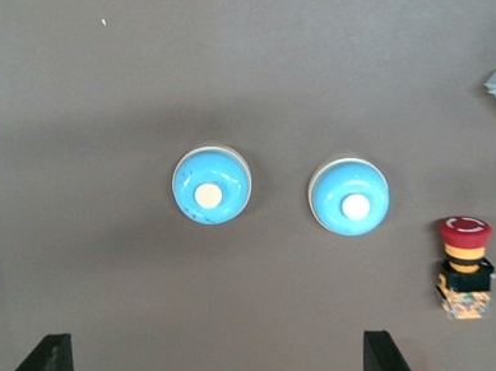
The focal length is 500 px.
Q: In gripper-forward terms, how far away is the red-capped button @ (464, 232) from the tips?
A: 0.213 m ahead.
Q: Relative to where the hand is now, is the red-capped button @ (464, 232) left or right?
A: It's right for the red-capped button @ (464, 232).
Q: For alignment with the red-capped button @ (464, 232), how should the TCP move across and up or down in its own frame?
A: The gripper should go 0.178 m right and 0.020 m down.
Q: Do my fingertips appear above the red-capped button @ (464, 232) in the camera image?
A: No.
